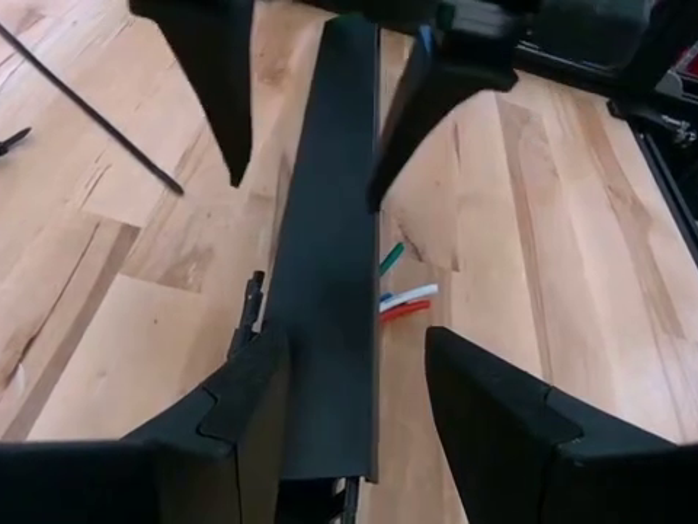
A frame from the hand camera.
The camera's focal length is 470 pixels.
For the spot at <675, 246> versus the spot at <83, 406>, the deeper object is the spot at <675, 246>.
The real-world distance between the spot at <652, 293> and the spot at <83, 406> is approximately 33.8 centimetres.
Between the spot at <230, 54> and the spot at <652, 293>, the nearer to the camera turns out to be the spot at <230, 54>.
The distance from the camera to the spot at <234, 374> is 7.6 centimetres.
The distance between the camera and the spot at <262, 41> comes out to 39.2 centimetres.
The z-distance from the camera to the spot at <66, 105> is 28.1 centimetres.
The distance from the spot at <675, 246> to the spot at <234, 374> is 38.8 centimetres.
